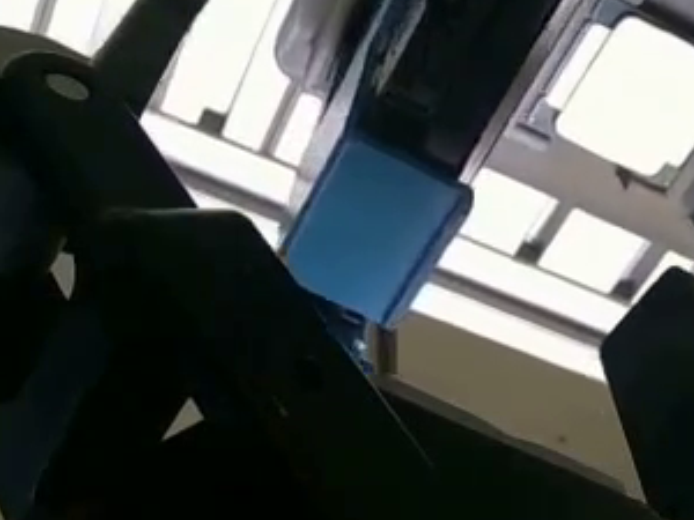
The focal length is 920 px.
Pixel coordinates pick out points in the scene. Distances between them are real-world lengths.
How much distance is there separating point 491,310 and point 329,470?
280 millimetres

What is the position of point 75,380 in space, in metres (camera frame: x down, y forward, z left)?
(0.011, 0.091, 0.026)

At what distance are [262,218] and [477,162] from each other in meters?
0.201

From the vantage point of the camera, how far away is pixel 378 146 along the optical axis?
129 mm

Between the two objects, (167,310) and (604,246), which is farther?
(604,246)

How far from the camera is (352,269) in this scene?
0.139m

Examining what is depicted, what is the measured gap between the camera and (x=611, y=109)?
275 millimetres

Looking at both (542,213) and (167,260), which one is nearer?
(167,260)

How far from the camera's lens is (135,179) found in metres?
0.096

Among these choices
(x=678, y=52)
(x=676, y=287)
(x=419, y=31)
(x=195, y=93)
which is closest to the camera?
(x=419, y=31)

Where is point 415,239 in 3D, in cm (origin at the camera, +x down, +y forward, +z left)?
(-0.3, 13.5, -1.0)

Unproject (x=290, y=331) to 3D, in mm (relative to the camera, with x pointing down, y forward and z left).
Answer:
(6, 83, 5)

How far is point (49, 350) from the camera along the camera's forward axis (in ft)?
0.309

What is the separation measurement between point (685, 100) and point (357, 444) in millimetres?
232

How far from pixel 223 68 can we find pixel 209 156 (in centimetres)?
3.3

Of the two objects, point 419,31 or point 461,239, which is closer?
point 419,31

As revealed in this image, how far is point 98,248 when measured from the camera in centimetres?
8.6

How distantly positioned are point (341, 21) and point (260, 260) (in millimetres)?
196

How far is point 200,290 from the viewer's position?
82 millimetres

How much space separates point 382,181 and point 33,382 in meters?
0.056

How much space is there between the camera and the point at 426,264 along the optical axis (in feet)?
0.454

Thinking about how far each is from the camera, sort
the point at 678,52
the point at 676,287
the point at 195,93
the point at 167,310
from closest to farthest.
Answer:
the point at 167,310, the point at 676,287, the point at 678,52, the point at 195,93

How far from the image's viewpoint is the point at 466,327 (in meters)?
0.352
